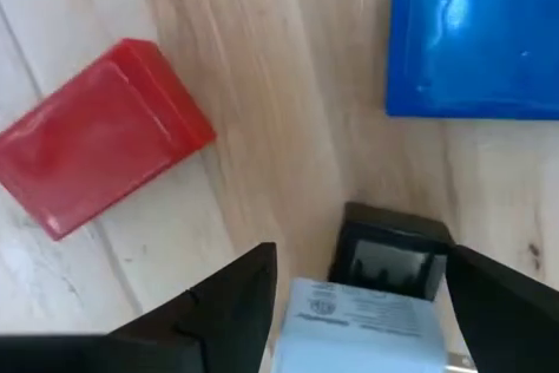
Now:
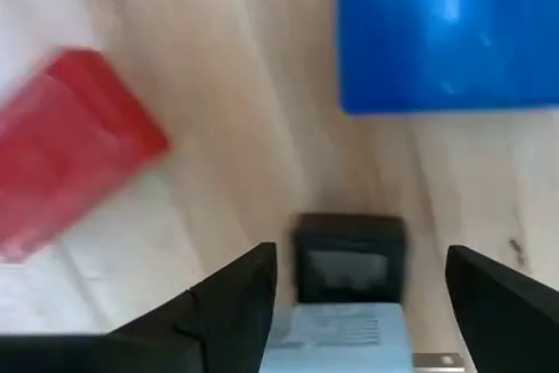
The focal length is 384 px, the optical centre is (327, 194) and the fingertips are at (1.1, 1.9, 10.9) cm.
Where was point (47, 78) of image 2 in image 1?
[105, 63]
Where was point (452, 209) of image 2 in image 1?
[477, 211]
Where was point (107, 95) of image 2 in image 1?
[163, 85]
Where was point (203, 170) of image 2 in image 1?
[245, 162]
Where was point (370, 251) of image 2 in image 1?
[404, 246]
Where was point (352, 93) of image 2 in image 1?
[397, 98]
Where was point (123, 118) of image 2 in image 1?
[173, 109]
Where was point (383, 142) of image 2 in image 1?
[420, 143]
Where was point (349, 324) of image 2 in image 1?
[389, 312]
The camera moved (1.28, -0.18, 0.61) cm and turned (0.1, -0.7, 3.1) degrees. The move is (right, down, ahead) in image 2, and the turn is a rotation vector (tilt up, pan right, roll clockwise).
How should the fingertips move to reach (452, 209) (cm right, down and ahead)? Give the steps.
Same point in image 1: (477, 211)
Lens distortion: small
Without the rotation = (477, 211) rotated by (-0.1, 0.7, -3.1) degrees = (483, 203)
Disparity in x = 483 - 452 = 31 px
Pixels from centre = 483 - 327 = 156 px
Depth = (focal length × move right - pixels from centre × move ahead) / disparity = (384 × 1.28 - 156 × 0.61) / 31 = (491.52 - 95.16) / 31 = 396.36 / 31 = 12.8 cm
Right of the camera = (x - centre x) × depth / focal length = (452 - 327) × 12.8 / 384 = 4.2 cm
Down from the camera = (y - centre y) × depth / focal length = (209 - 194) × 12.8 / 384 = 0.5 cm
Offset = (right, down, depth) - fingertips = (4.2, 0.5, 12.8) - (1.1, 1.9, 10.9) = (3.1, -1.4, 1.9) cm
Between the fingers? no
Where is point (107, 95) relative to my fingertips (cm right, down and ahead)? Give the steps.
Same point in image 1: (163, 85)
Lens distortion: small
Without the rotation = (163, 85) rotated by (-0.1, 0.7, -3.1) degrees = (163, 95)
Disparity in x = 163 - 107 = 56 px
Pixels from centre = 163 - 327 = -164 px
Depth = (focal length × move right - pixels from centre × move ahead) / disparity = (384 × 1.28 - (-164) × 0.61) / 56 = (491.52 - (-100.04)) / 56 = 591.56 / 56 = 10.6 cm
Right of the camera = (x - centre x) × depth / focal length = (107 - 327) × 10.6 / 384 = -6.1 cm
Down from the camera = (y - centre y) × depth / focal length = (95 - 194) × 10.6 / 384 = -2.7 cm
Offset = (right, down, depth) - fingertips = (-6.1, -2.7, 10.6) - (1.1, 1.9, 10.9) = (-7.2, -4.6, -0.3) cm
Between the fingers? no
